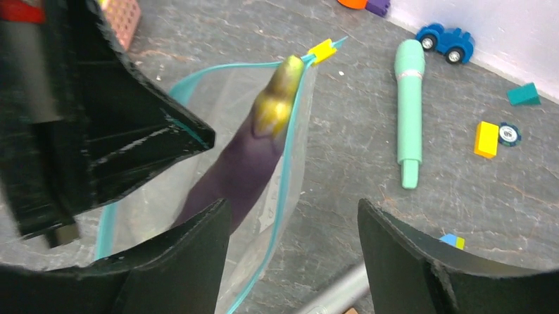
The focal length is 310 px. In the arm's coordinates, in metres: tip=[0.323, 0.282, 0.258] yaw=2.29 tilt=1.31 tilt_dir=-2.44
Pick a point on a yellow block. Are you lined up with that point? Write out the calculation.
Yellow block: pixel (488, 130)
Spot straight below the gripper: (288, 266)
Offset right in the image ≈ 0.289 m
Offset up in the image ≈ 0.187 m
Image right, in the arm's axes = (cos(yaw), sin(yaw)) = (cos(2.29), sin(2.29)) = (-0.659, 0.752)
Image up, in the arm's axes = (-sin(yaw), cos(yaw)) = (-0.752, -0.659)
Move = offset right × image right + offset up × image up = 0.289 × (-0.659, 0.752) + 0.187 × (-0.752, -0.659) = (-0.331, 0.094) m
Goal = tip + move = (0.323, 0.282) + (-0.331, 0.094) = (-0.008, 0.376) m
Length of the move = √((-0.331)² + 0.094²) = 0.344 m
Lined up (within 0.02 m)? 0.344 ≥ 0.02, so no
